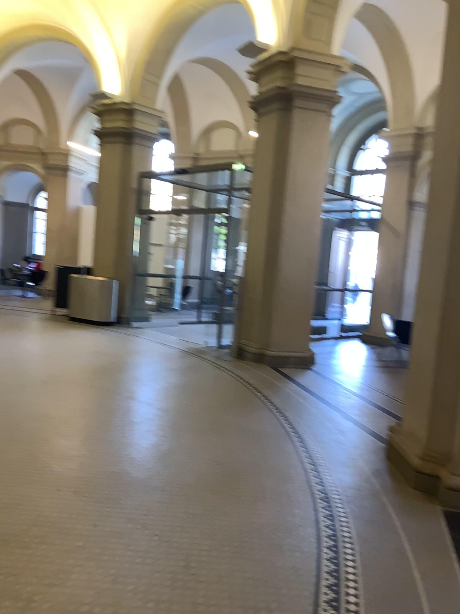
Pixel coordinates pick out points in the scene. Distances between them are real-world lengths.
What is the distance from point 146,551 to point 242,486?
98 centimetres

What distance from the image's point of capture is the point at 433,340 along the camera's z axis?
3617mm

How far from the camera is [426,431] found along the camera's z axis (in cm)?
376

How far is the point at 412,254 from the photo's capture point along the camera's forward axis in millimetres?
4086

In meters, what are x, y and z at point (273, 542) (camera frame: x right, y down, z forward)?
(0.24, 1.34, 2.82)

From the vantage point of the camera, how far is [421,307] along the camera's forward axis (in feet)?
12.3

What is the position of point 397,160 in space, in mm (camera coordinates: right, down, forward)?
(1422, -1176, 4293)

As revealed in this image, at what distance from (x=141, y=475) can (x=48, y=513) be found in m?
0.74

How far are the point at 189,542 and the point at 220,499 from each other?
0.54 meters

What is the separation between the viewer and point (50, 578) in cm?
237

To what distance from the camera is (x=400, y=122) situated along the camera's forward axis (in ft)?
13.8

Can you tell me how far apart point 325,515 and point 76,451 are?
189cm

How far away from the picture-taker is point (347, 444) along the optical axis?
14.6 feet

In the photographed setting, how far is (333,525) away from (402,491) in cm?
80

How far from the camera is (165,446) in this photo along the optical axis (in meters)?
4.10

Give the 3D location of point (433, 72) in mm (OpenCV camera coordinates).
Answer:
(1599, -1783, 3980)

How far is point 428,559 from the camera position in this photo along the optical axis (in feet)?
9.18
